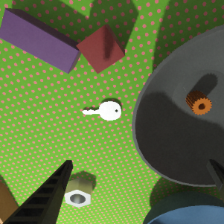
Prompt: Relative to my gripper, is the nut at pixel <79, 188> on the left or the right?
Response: left

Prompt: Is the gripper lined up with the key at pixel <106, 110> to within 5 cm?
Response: yes

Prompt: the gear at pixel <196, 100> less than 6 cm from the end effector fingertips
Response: no

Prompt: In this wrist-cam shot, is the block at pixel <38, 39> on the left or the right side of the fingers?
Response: left

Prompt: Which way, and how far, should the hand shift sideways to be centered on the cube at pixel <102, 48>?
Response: left 31 mm

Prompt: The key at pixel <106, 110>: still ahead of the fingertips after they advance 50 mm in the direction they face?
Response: yes

